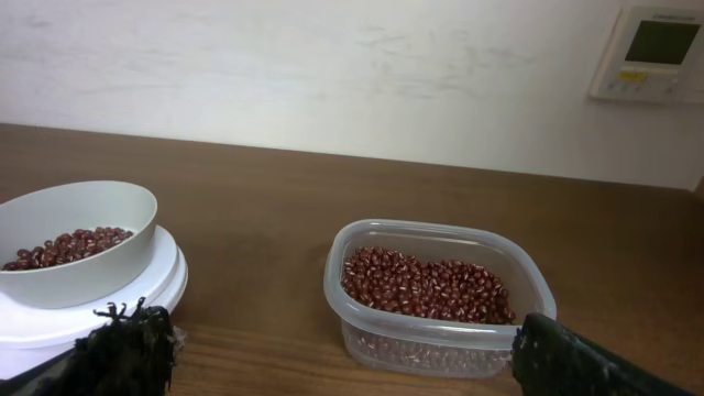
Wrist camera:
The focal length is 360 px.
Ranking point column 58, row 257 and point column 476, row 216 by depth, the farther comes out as point column 476, row 216.
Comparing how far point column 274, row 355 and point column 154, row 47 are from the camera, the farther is point column 154, row 47.
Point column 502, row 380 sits 0.272 m from the camera.
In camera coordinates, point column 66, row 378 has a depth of 0.060 m.
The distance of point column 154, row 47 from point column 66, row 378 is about 0.626 m.
